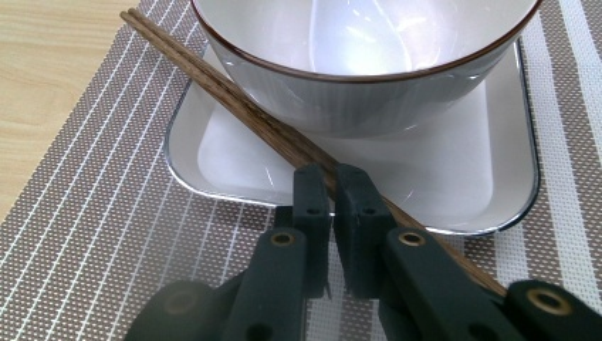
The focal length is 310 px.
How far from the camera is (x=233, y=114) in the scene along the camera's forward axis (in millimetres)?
149

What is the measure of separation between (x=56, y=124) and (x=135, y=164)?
62 mm

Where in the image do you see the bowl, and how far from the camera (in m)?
[369,78], 0.078 m

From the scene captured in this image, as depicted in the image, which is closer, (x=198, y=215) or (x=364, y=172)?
(x=364, y=172)

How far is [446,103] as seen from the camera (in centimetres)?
9.6

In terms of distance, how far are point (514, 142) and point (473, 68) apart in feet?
0.204

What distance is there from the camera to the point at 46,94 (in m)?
0.183

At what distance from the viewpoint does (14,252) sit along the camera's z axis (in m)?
0.139

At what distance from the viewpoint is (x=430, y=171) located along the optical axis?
135 millimetres

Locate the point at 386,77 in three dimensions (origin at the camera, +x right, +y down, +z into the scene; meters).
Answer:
(0.022, -0.023, 0.077)

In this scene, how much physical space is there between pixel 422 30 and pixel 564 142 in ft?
0.271

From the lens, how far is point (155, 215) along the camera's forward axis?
141 millimetres

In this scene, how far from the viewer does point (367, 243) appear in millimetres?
75

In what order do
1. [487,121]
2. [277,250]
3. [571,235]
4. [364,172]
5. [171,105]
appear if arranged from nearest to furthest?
1. [277,250]
2. [364,172]
3. [571,235]
4. [487,121]
5. [171,105]

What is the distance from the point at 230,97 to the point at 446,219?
0.110 m

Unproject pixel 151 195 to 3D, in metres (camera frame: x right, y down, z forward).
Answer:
(-0.070, 0.012, 0.145)

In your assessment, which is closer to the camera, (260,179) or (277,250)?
(277,250)

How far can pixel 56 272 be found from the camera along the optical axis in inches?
5.24
